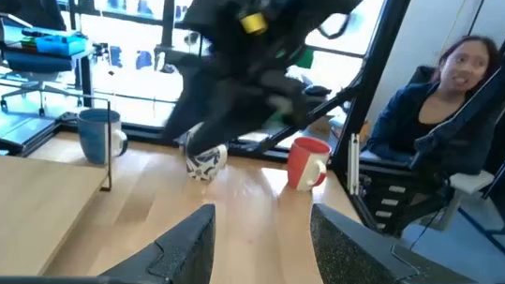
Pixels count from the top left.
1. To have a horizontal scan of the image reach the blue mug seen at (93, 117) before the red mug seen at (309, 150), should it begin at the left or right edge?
Left
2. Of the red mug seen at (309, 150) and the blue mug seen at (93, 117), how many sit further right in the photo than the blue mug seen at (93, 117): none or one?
One
